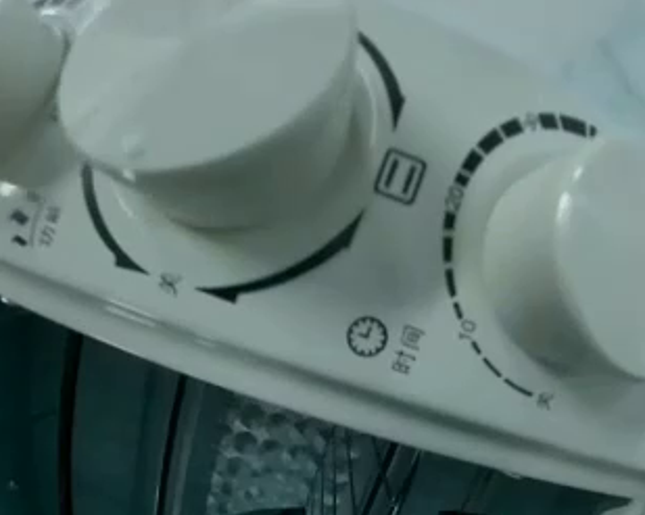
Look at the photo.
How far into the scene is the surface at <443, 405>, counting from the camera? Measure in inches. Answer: 1.7
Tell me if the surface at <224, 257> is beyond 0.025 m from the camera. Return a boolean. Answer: true
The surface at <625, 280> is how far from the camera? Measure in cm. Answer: 3.0
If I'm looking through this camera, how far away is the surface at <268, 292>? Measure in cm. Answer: 4.6
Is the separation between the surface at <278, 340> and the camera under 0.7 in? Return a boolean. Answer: false
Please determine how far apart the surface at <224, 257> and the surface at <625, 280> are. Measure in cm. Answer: 5.5
